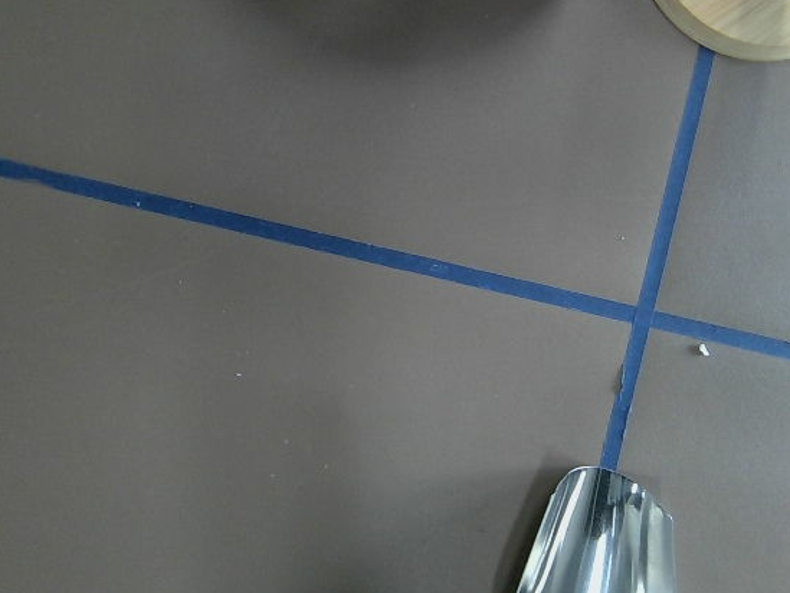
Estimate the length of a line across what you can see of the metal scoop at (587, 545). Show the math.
Actual size ≈ 8.0 cm
Opposite edges: (533, 545), (672, 545)
Size in the image = 672 − 533 = 139 px
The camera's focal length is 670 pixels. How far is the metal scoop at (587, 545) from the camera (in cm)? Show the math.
Distance = focal length × actual size / size in the image = 670 × 8.0 / 139 = 38.6 cm
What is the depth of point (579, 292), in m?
0.38
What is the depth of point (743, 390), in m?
0.39
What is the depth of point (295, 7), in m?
0.37
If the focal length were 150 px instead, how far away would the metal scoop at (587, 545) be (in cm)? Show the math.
Distance = focal length × actual size / size in the image = 150 × 8.0 / 139 = 8.6 cm
